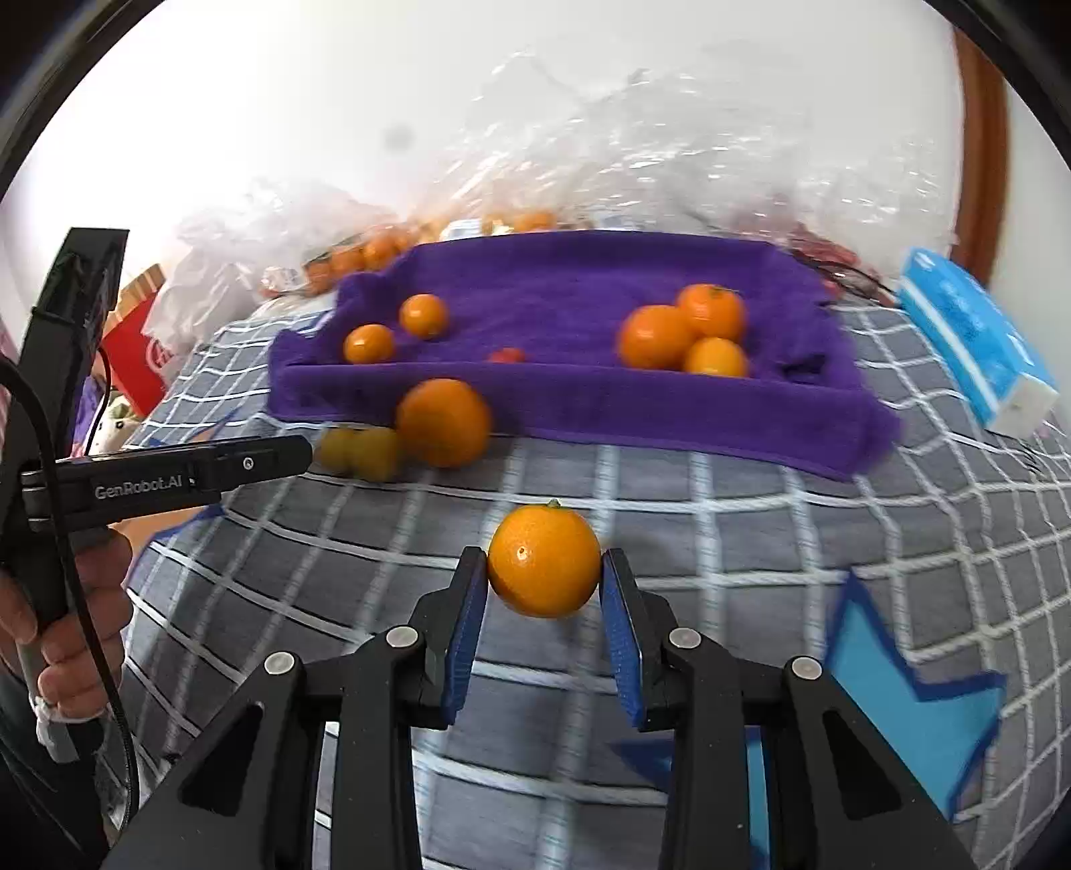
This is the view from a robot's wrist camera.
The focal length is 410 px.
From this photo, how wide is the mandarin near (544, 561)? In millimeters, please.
Best guess: 31 millimeters.
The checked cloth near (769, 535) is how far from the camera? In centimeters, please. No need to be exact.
The depth is 15 centimeters.
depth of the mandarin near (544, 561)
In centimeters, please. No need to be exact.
10 centimeters or so.
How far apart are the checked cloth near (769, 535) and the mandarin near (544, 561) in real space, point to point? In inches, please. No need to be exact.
Looks like 4 inches.
